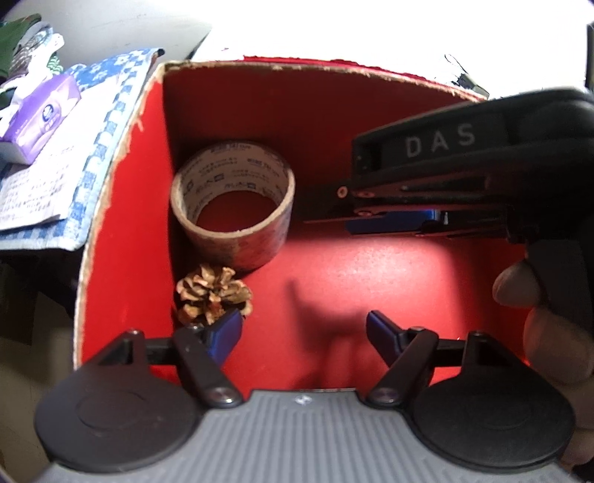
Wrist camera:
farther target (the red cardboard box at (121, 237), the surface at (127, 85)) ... the surface at (127, 85)
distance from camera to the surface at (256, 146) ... 189mm
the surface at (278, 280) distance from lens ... 212mm
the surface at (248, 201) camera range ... 237mm
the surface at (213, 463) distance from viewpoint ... 38mm
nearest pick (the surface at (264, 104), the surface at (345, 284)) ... the surface at (264, 104)
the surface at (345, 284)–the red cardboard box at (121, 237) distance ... 165mm
